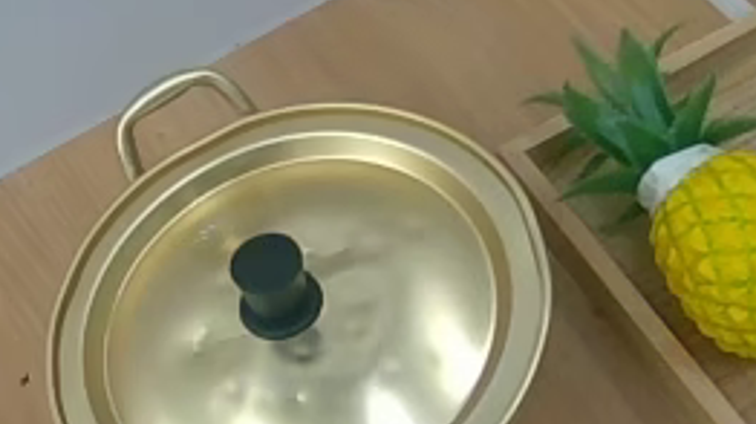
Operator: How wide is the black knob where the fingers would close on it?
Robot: Roughly 0.022 meters
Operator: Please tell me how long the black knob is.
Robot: Roughly 0.033 meters
